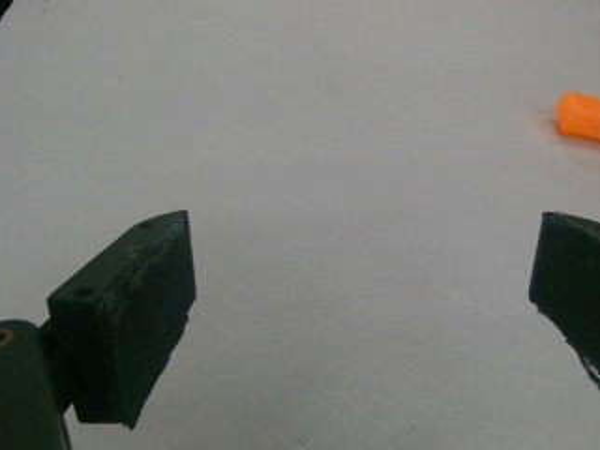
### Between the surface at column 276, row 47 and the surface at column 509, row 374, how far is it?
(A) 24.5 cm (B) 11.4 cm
A

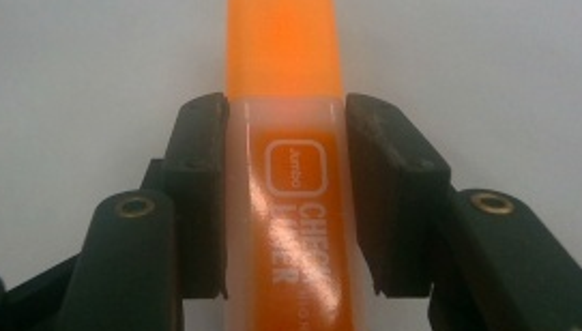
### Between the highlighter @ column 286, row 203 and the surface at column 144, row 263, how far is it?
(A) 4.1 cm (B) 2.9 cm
B

